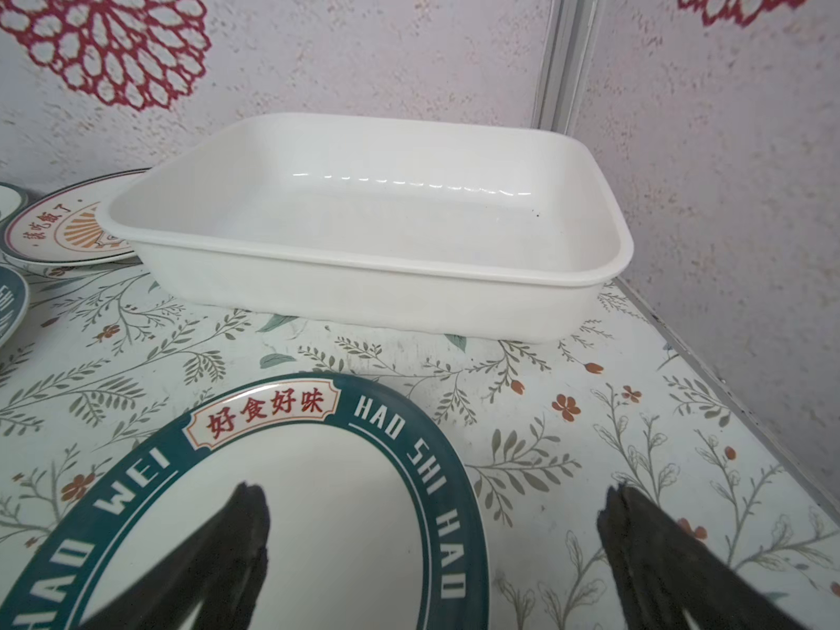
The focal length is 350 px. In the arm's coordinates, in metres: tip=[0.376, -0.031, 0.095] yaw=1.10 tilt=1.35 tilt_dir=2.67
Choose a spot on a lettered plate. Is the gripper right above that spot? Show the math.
Lettered plate: pixel (378, 558)
Spot straight below the gripper: (438, 592)
Error right in the picture ~ -0.027 m
Error up in the picture ~ 0.014 m
Picture right, in the arm's axes = (cos(yaw), sin(yaw)) = (cos(1.10), sin(1.10)) = (0.454, 0.891)
Picture up, in the arm's axes = (-sin(yaw), cos(yaw)) = (-0.891, 0.454)
Move = error right * picture right + error up * picture up = -0.027 * (0.454, 0.891) + 0.014 * (-0.891, 0.454) = (-0.025, -0.018) m
Target = tip + move = (0.376, -0.031) + (-0.025, -0.018) = (0.351, -0.049) m
Distance to move = sqrt((-0.025)**2 + (-0.018)**2) = 0.031 m
Lined up (within 0.02 m)? 0.031 >= 0.02, so no
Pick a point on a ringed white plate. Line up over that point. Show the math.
Ringed white plate: pixel (56, 234)
Spot straight below the gripper: (438, 592)
Error right in the picture ~ -0.351 m
Error up in the picture ~ 0.248 m
Picture right, in the arm's axes = (cos(yaw), sin(yaw)) = (cos(1.10), sin(1.10)) = (0.454, 0.891)
Picture up, in the arm's axes = (-sin(yaw), cos(yaw)) = (-0.891, 0.454)
Move = error right * picture right + error up * picture up = -0.351 * (0.454, 0.891) + 0.248 * (-0.891, 0.454) = (-0.380, -0.200) m
Target = tip + move = (0.376, -0.031) + (-0.380, -0.200) = (-0.004, -0.231) m
Distance to move = sqrt((-0.380)**2 + (-0.200)**2) = 0.429 m
Lined up already (within 0.02 m)? 0.429 >= 0.02, so no
